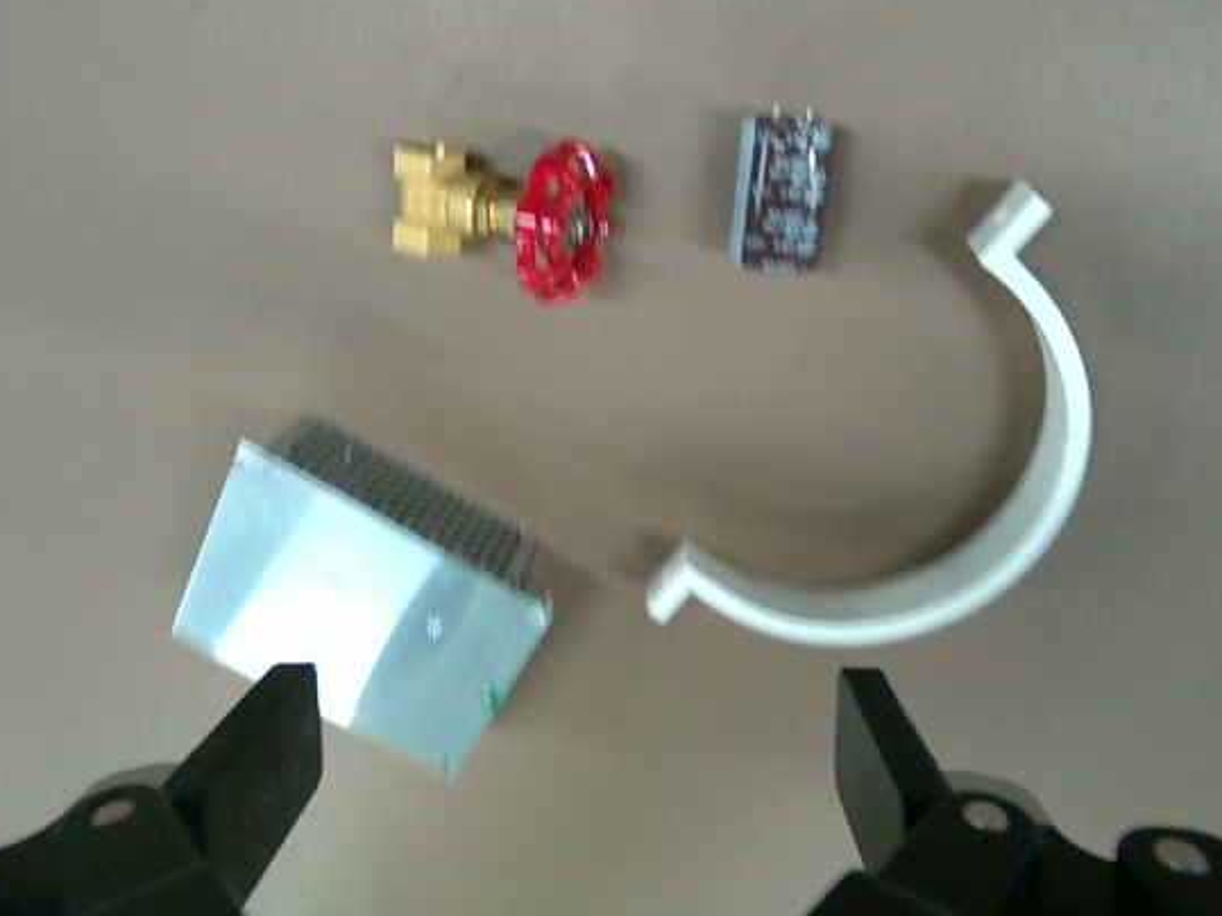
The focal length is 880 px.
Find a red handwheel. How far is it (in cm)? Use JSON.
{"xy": [563, 223], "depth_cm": 26.7}
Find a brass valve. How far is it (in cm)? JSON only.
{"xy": [456, 202], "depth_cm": 28.6}
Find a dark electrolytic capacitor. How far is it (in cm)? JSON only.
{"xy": [785, 155], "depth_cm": 26.5}
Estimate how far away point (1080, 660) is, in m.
0.342
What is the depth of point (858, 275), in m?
0.302
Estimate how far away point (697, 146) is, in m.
0.295
